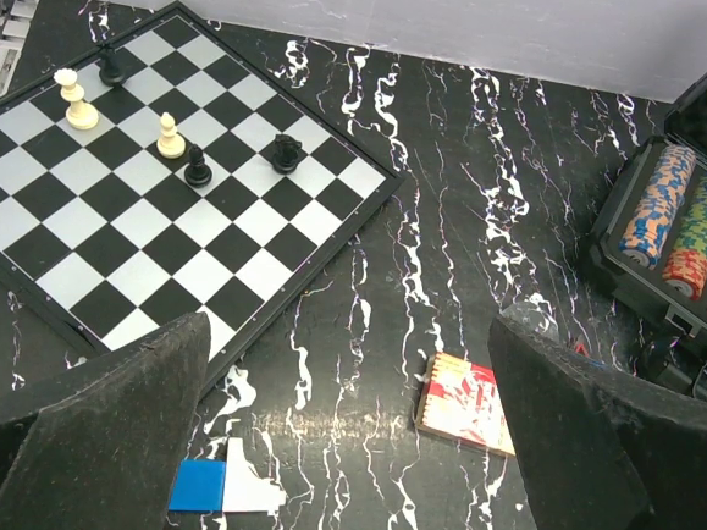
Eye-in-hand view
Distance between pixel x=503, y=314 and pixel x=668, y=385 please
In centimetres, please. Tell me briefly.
The direct distance between pixel x=503, y=314 and pixel x=668, y=385 works out to 18.0cm.

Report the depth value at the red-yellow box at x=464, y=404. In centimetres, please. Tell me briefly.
The red-yellow box at x=464, y=404 appears at a camera distance of 40.4cm.

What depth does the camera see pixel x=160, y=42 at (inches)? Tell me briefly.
From the viewpoint of this photo, pixel x=160, y=42 is 19.3in away.

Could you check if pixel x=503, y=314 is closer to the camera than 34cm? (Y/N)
N

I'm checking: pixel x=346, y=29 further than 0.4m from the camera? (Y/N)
Y

